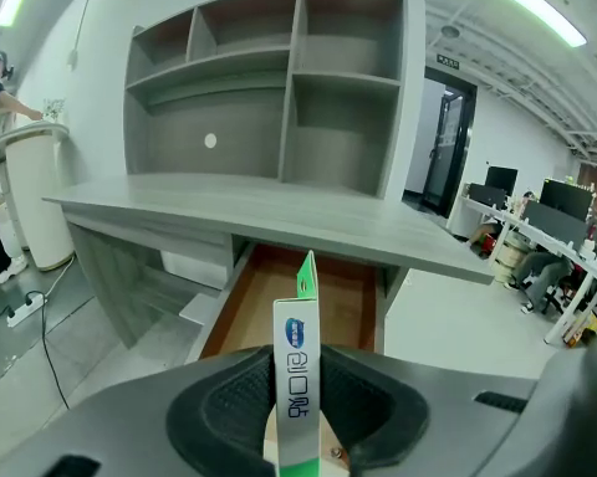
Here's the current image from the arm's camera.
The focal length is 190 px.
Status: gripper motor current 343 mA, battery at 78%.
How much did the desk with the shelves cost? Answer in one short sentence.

The photo doesn't show what the desk cost, so I can't tell.

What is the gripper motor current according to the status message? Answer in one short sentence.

The gripper motor current is 343 mA.

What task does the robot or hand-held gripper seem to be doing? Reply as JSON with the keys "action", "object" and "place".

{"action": "put in or take out", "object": "narrow box", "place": "open drawer under the desk"}

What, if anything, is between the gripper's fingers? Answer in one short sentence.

The gripper is holding a narrow white and green box with a blue logo.

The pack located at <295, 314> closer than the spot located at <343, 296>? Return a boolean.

true

